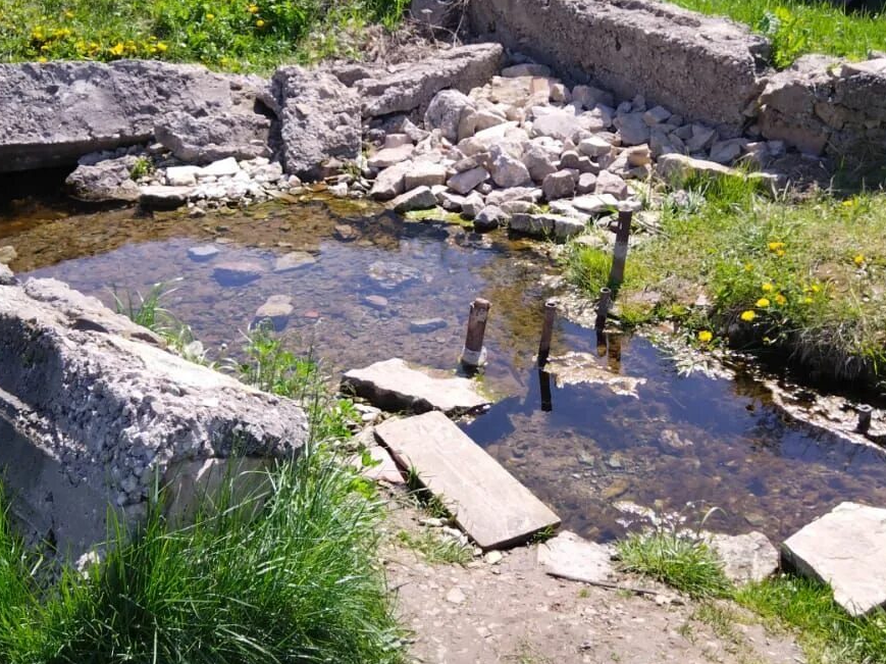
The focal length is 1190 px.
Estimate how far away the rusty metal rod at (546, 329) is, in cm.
591.4
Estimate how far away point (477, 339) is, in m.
5.828
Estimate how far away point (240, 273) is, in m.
6.977
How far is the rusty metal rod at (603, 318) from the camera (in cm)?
628.9
